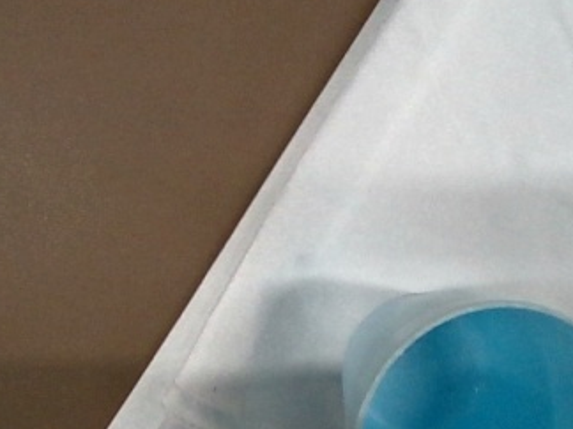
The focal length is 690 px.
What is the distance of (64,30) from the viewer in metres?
0.248

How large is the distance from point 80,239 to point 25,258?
0.021 meters

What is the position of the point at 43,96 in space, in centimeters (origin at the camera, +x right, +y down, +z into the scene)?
(-8.7, -4.2, 24.7)

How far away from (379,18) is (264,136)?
61 mm

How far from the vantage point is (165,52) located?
0.251 metres

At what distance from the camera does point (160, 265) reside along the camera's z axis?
25.2 cm

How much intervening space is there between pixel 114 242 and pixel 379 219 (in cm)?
9.7

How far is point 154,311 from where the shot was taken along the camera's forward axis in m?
0.252

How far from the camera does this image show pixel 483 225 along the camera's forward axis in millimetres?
257

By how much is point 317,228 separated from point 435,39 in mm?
83

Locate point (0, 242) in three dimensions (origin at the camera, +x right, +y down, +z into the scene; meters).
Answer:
(-0.102, 0.010, 0.247)

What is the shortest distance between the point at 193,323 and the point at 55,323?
0.050 metres

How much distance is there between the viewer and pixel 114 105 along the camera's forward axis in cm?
24.9

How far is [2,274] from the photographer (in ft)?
0.811

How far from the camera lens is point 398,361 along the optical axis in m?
0.254

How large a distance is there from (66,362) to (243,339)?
0.065 m

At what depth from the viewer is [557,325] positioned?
21.6 centimetres

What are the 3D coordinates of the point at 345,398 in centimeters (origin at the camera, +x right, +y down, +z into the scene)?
(2.1, 6.6, 24.5)
